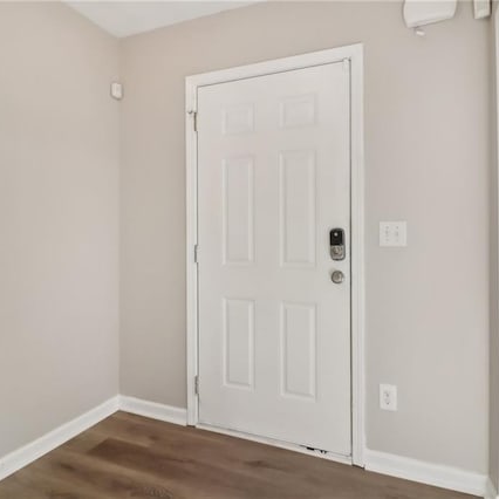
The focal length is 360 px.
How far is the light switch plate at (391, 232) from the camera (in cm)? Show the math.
Edges: (379, 234), (407, 234)
True size ≈ 14.2 cm
Apparent size = 407 − 379 = 28 px
Distance = focal length × true size / apparent size = 360 × 14.2 / 28 = 182.6 cm
